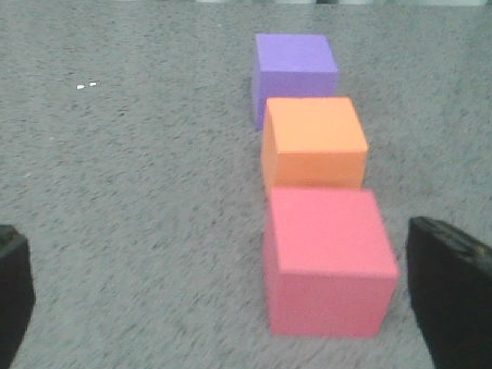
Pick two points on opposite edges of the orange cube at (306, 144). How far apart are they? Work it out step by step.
Actual span ≈ 7.3 cm
Edges: (262, 145), (367, 144)
Apparent span = √((367 − 262)² + (145 − 144)²) = 105 px
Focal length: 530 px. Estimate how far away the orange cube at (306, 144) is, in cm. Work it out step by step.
Depth = focal length × actual span ÷ apparent span = 530 × 7.3 ÷ 105 = 36.8 cm
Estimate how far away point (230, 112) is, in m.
0.465
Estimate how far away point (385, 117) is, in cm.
46.7
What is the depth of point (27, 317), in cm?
9.4
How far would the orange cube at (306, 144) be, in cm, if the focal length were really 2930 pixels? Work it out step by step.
Depth = focal length × actual span ÷ apparent span = 2930 × 7.3 ÷ 105 = 203.7 cm
